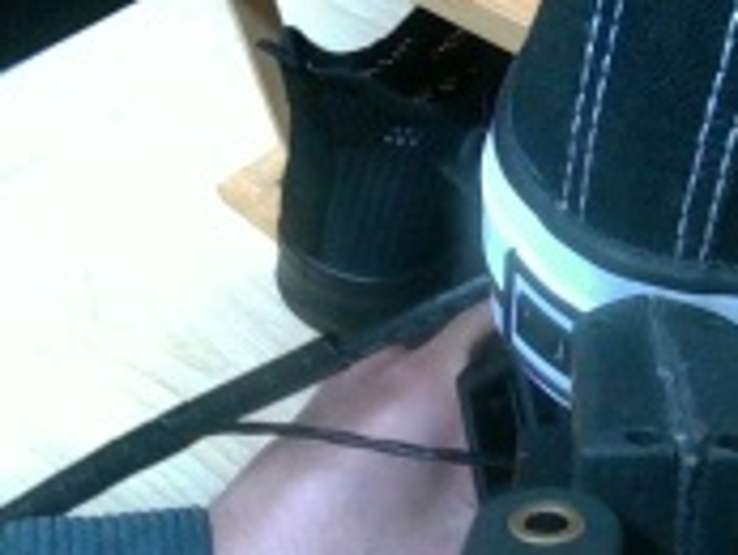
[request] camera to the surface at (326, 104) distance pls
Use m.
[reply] approx. 0.321 metres
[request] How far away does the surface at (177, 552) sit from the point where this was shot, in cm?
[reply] approx. 24.1 centimetres
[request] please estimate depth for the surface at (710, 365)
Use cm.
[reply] approx. 9.1 centimetres
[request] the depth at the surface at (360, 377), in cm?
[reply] approx. 25.4 centimetres
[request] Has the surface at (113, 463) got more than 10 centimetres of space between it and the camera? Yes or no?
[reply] yes
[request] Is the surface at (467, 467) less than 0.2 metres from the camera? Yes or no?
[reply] no
